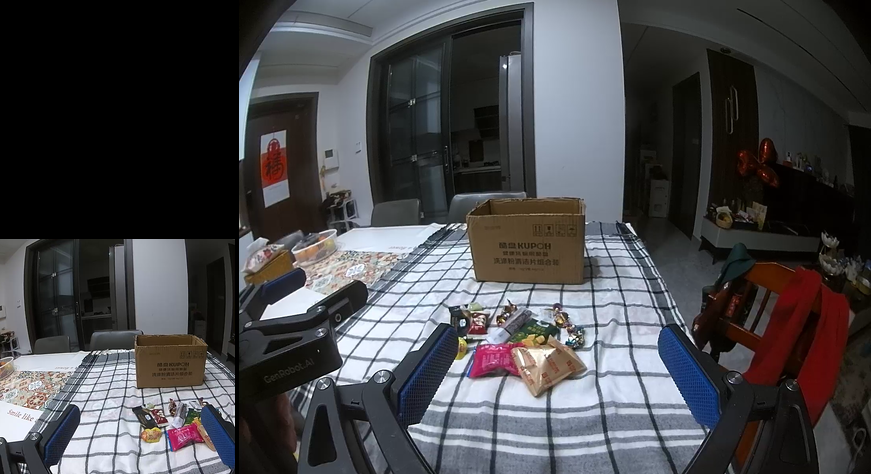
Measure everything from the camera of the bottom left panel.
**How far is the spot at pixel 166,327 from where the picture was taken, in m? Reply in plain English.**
The camera is separated from the spot at pixel 166,327 by 1.542m.

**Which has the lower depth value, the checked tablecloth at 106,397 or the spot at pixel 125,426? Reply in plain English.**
Between the checked tablecloth at 106,397 and the spot at pixel 125,426, the one that comes first in depth is the spot at pixel 125,426.

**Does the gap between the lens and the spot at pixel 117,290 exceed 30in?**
Yes

